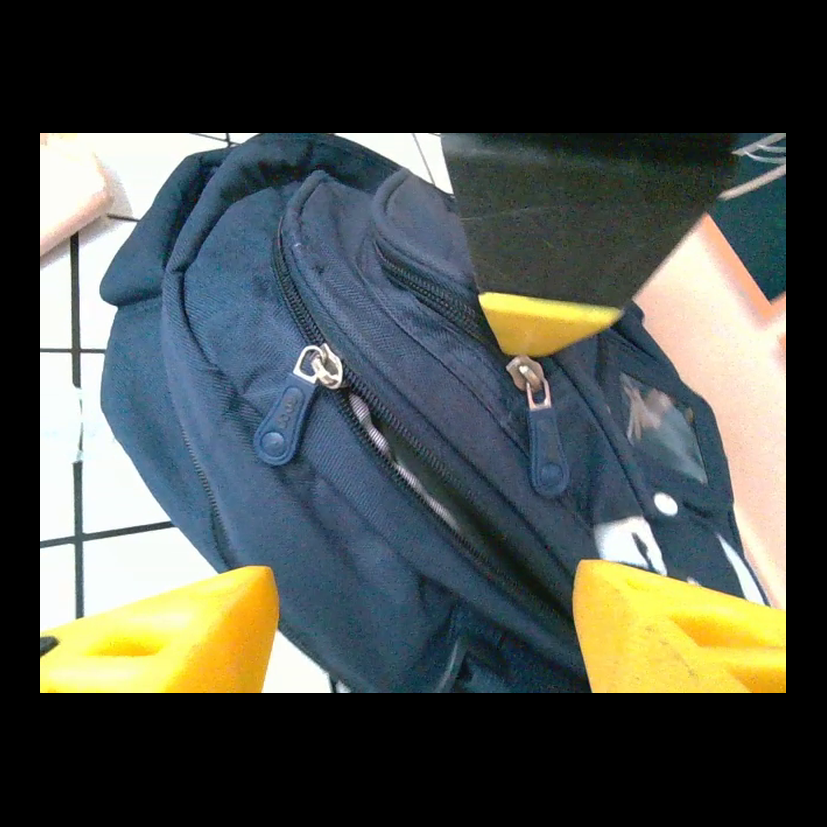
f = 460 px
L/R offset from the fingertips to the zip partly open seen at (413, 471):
left 0.002 m
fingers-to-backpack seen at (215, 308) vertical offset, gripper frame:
up 0.036 m
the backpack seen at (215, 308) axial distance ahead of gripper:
0.089 m
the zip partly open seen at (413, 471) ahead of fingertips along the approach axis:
0.061 m
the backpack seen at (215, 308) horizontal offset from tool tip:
left 0.070 m
